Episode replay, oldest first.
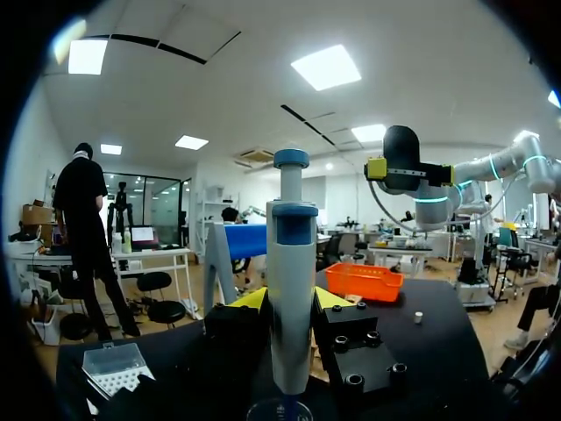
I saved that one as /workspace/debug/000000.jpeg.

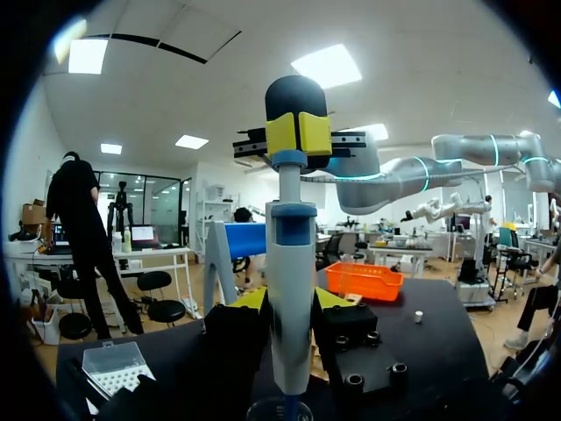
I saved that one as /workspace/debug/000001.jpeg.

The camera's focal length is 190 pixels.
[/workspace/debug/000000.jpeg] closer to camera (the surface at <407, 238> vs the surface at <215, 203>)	the surface at <407, 238>
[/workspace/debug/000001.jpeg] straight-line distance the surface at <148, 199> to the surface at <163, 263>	2.5 m
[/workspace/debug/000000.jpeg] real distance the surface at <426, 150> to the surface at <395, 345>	4.1 m
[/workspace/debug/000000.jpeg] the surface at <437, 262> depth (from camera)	3.4 m
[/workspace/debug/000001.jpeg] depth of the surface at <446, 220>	3.6 m
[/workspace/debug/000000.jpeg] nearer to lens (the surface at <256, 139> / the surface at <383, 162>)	the surface at <383, 162>
